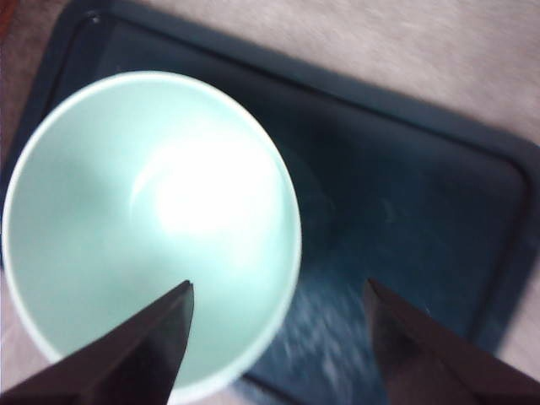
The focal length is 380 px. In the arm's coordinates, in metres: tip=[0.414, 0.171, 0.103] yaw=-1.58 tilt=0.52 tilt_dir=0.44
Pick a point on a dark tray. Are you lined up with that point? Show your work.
Dark tray: pixel (418, 196)
Going straight down, the gripper lands at: (285, 289)
Offset right in the image ≈ 0.051 m
Offset up in the image ≈ 0.038 m
Image right, in the arm's axes = (cos(yaw), sin(yaw)) = (cos(-1.58), sin(-1.58)) = (-0.009, -1.000)
Image up, in the arm's axes = (-sin(yaw), cos(yaw)) = (1.000, -0.009)
Move = offset right · image right + offset up · image up = 0.051 · (-0.009, -1.000) + 0.038 · (1.000, -0.009) = (0.038, -0.051) m
Goal = tip + move = (0.414, 0.171) + (0.038, -0.051) = (0.452, 0.120) m
Distance to move = √(0.038² + (-0.051)²) = 0.064 m
Lined up (within 0.02 m)? 0.064 ≥ 0.02, so no
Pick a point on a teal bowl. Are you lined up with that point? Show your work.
Teal bowl: pixel (148, 186)
Going straight down, the gripper lands at: (285, 289)
Offset right in the image ≈ -0.082 m
Offset up in the image ≈ 0.043 m
Image right, in the arm's axes = (cos(yaw), sin(yaw)) = (cos(-1.58), sin(-1.58)) = (-0.009, -1.000)
Image up, in the arm's axes = (-sin(yaw), cos(yaw)) = (1.000, -0.009)
Move = offset right · image right + offset up · image up = -0.082 · (-0.009, -1.000) + 0.043 · (1.000, -0.009) = (0.044, 0.082) m
Goal = tip + move = (0.414, 0.171) + (0.044, 0.082) = (0.458, 0.253) m
Distance to move = √(0.044² + 0.082²) = 0.093 m
Lined up (within 0.02 m)? 0.093 ≥ 0.02, so no
